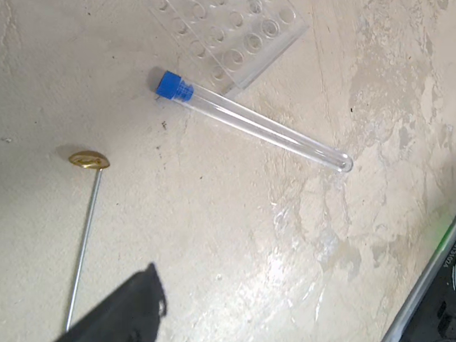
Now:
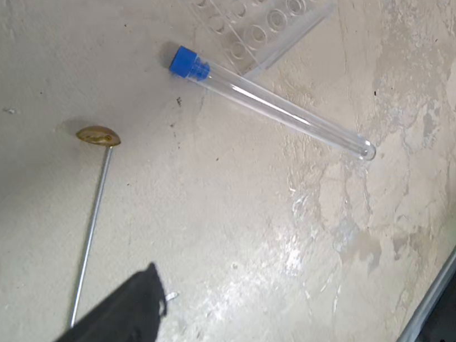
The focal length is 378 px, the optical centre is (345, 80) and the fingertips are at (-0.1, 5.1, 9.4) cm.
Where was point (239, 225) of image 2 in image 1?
[222, 239]
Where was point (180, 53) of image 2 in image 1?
[165, 77]
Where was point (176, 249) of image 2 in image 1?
[163, 263]
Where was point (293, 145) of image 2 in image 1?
[273, 161]
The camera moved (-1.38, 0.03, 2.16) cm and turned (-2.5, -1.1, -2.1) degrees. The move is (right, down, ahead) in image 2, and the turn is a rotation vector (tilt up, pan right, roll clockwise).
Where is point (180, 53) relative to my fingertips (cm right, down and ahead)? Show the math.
Match in image 1: (165, 77)
Lens distortion: small
With the camera's turn undone = (165, 77) rotated by (2.5, 1.1, 2.1) degrees = (174, 54)
Parallax in x = 174 - 180 = -6 px, too small to triangulate
Depth ≈ 22.2 cm
Right of the camera = (x - centre x) · depth / focal length = (180 - 345) · 22.2 / 378 = -9.7 cm
Down from the camera = (y - centre y) · depth / focal length = (53 - 80) · 22.2 / 378 = -1.6 cm
Offset = (right, down, depth) - fingertips = (-9.7, -1.6, 22.2) - (-0.1, 5.1, 9.4) = (-9.6, -6.7, 12.8) cm
Would the fingertips close on that exact spot? no
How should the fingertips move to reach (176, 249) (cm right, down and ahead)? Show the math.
Match in image 1: (163, 263)
Lens distortion: small, but non-square pixels can throw off triangulation
Depth ≈ 21.1 cm
Right of the camera ≈ -9.4 cm
Down from the camera ≈ 8.9 cm
Offset = (right, down, depth) - fingertips = (-9.4, 8.9, 21.1) - (-0.1, 5.1, 9.4) = (-9.3, 3.8, 11.7) cm
Would the fingertips close on that exact spot? no
